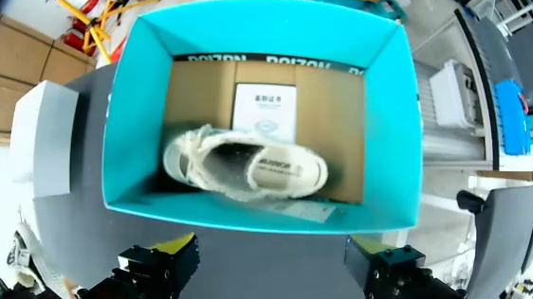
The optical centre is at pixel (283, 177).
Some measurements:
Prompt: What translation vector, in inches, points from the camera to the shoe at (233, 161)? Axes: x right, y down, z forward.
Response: (-2.3, -0.4, 11.7)

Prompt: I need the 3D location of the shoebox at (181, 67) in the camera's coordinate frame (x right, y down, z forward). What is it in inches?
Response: (-7.2, -7.9, 13.2)

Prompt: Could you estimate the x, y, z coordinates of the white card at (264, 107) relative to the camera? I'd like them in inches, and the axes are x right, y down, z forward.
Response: (-0.6, -4.3, 13.6)

